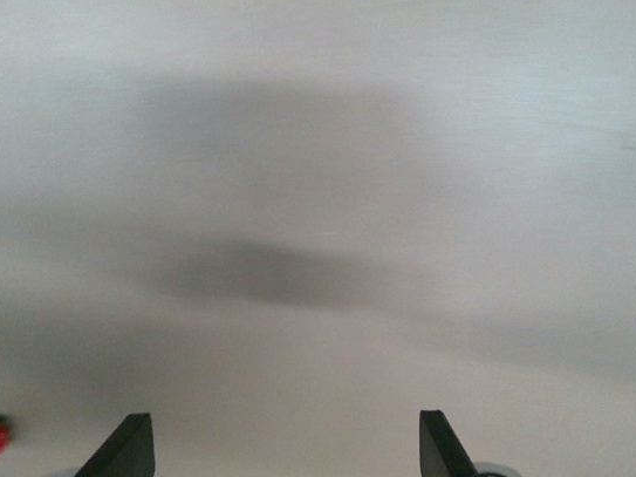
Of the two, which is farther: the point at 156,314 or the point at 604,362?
the point at 156,314

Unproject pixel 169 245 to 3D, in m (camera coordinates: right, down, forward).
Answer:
(-0.094, 0.005, 0.286)

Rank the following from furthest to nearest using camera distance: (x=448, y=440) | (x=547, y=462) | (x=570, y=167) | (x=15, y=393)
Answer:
(x=15, y=393)
(x=547, y=462)
(x=570, y=167)
(x=448, y=440)

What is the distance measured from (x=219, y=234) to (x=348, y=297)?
0.288ft

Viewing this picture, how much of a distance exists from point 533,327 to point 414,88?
0.15m

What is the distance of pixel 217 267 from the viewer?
0.28 meters

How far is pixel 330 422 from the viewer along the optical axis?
303 millimetres

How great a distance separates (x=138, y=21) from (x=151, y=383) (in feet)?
0.77

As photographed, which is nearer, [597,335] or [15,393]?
[597,335]

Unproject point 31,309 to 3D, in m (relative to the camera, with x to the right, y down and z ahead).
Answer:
(-0.204, 0.051, 0.318)

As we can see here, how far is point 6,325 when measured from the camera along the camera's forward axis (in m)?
0.33

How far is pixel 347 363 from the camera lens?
289mm

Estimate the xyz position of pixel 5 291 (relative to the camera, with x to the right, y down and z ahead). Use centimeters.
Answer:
(-22.2, 3.7, 31.7)

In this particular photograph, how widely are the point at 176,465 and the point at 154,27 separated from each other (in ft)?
0.99

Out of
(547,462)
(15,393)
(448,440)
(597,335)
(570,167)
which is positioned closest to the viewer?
(448,440)

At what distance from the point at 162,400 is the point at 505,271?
24.8 centimetres

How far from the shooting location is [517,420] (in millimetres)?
281

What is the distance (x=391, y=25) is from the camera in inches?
9.16

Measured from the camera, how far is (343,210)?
262 millimetres

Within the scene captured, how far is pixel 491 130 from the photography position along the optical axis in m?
0.24

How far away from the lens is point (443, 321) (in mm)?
271

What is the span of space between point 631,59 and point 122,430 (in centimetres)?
26.8

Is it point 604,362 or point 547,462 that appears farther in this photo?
point 547,462
